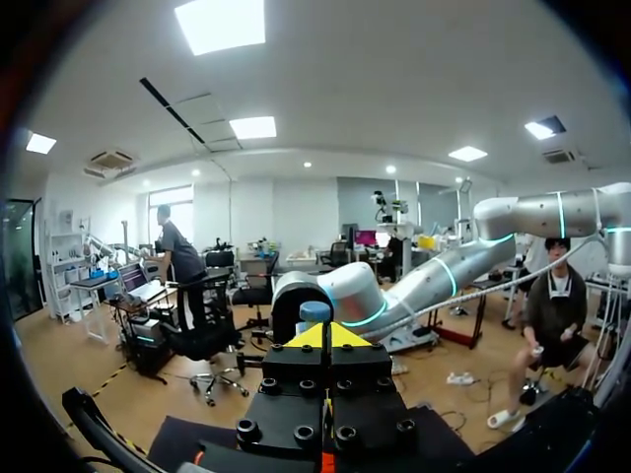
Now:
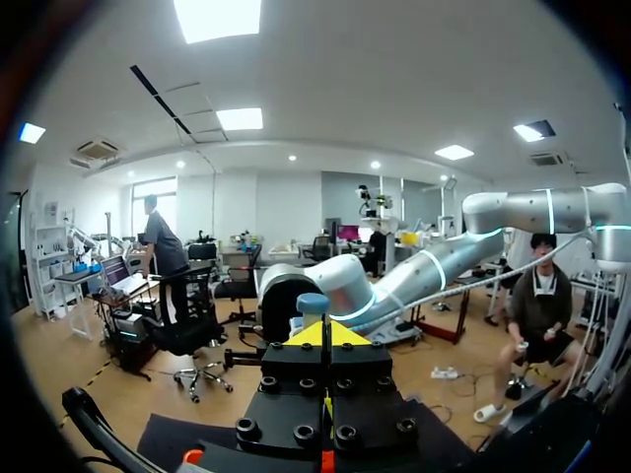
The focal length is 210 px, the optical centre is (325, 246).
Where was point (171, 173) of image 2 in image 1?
[186, 182]
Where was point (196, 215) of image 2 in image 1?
[213, 222]
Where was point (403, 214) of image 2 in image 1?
[420, 218]
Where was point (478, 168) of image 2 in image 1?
[492, 169]
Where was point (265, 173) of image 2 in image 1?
[281, 181]
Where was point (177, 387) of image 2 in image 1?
[193, 391]
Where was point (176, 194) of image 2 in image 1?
[193, 202]
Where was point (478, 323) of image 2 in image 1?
[495, 327]
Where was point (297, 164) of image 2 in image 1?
[312, 170]
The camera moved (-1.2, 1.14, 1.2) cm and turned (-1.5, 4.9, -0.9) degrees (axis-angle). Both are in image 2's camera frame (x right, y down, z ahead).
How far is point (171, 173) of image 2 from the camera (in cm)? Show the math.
Match in image 1: (186, 182)
Lens distortion: too large to triangulate
Estimated depth ≈ 367.1 cm
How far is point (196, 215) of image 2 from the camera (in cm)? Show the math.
Match in image 1: (213, 222)
Lens distortion: too large to triangulate
Estimated depth ≈ 415.5 cm
